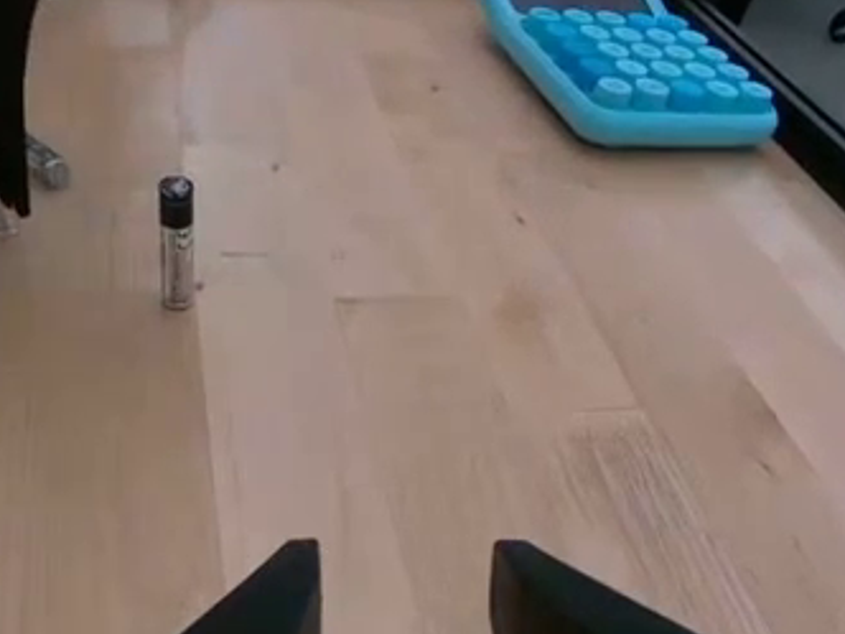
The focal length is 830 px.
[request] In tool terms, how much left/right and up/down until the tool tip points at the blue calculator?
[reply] right: 12.9 cm / up: 6.8 cm
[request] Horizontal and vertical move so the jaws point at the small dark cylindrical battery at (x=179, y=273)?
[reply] left: 5.9 cm / up: 0.9 cm
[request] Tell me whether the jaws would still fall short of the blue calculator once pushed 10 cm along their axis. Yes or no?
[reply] yes
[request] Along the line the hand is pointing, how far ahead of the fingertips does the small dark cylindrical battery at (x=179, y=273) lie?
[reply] roughly 16.4 cm
